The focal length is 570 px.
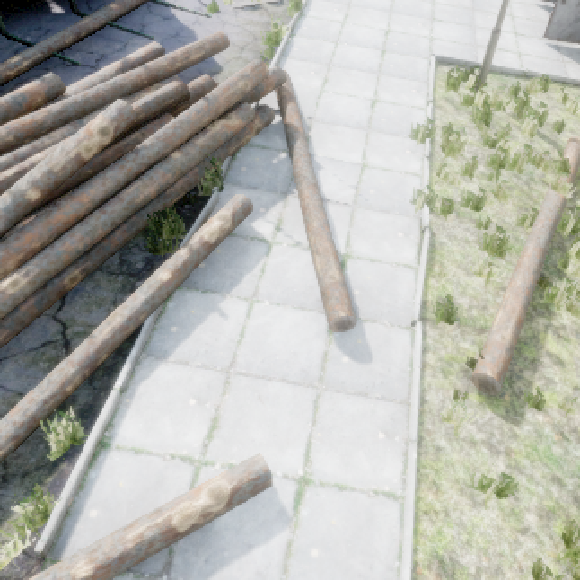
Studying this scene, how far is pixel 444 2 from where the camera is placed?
13.2 meters

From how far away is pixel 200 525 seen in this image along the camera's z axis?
5497mm

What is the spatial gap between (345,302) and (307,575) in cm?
276

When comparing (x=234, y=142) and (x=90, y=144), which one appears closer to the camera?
(x=90, y=144)

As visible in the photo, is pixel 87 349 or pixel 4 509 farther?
pixel 87 349

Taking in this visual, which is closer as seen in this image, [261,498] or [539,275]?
[261,498]

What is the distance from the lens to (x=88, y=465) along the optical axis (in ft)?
19.6

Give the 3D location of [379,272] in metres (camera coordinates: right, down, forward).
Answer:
(1.22, -0.27, 7.60)

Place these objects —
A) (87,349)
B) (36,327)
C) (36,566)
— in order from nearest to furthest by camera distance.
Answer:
(36,566), (87,349), (36,327)

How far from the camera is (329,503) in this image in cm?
580

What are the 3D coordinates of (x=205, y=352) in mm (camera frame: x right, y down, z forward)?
(-903, 646, 6777)

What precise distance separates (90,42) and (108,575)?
30.6 feet

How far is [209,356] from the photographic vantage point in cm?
675

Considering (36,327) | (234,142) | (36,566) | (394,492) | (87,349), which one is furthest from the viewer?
(234,142)

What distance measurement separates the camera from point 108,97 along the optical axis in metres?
8.43

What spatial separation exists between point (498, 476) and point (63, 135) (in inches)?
266

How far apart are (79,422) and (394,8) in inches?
451

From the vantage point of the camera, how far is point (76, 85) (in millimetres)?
8802

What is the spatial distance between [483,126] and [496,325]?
451 centimetres

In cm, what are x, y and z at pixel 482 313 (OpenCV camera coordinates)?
(248, 27, 724)

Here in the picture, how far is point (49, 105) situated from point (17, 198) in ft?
8.24

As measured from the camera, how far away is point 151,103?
26.8ft

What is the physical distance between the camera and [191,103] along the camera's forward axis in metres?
8.97
